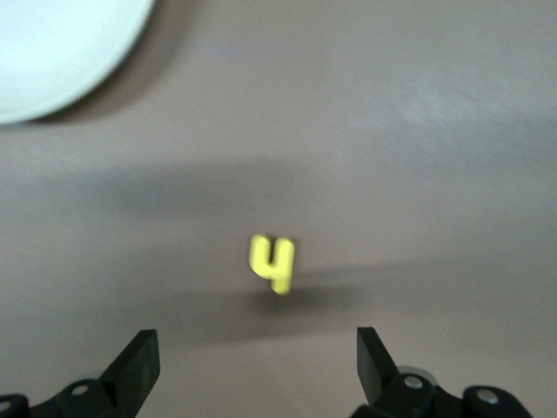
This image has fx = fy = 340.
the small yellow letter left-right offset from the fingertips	right: 0.01 m
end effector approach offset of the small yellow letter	0.04 m
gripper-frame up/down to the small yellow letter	up: 0.02 m
